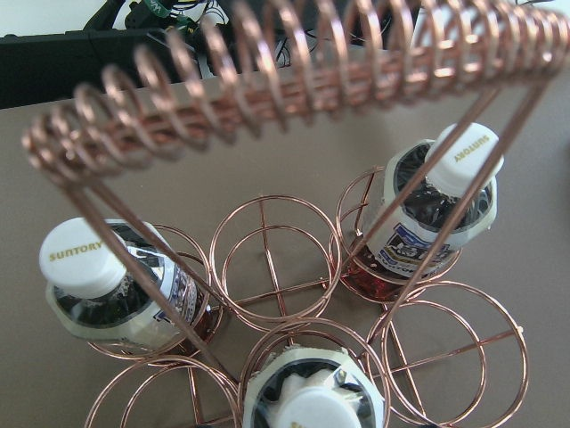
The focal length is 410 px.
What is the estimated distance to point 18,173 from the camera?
1.388 ft

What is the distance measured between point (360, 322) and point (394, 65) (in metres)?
0.323

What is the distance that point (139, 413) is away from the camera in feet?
1.099

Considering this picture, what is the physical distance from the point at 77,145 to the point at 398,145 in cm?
41.0

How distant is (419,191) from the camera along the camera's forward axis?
8.11 inches

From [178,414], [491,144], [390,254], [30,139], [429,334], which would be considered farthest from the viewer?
[429,334]

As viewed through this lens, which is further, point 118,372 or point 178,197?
point 178,197

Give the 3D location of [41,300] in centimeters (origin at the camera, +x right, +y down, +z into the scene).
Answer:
(-21.9, 7.6, 37.1)

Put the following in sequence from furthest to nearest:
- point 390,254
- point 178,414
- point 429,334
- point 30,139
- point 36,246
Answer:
point 36,246 > point 429,334 > point 178,414 > point 390,254 > point 30,139

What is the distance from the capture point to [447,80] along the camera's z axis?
0.233ft

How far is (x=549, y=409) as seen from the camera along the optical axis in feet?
1.106

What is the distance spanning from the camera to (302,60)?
65 millimetres

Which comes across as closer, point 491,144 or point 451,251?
point 491,144

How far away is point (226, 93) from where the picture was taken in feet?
0.210

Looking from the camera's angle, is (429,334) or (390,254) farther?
(429,334)

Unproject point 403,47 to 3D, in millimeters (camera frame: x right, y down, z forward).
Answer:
(19, -28, 68)

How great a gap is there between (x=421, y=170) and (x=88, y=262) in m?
0.131

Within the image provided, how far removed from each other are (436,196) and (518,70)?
13.5cm

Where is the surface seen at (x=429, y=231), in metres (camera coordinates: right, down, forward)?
(0.075, 0.008, 0.214)

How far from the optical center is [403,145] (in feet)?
1.441

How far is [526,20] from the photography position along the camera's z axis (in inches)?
2.75

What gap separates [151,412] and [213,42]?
1.126 ft

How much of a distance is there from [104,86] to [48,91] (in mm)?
66
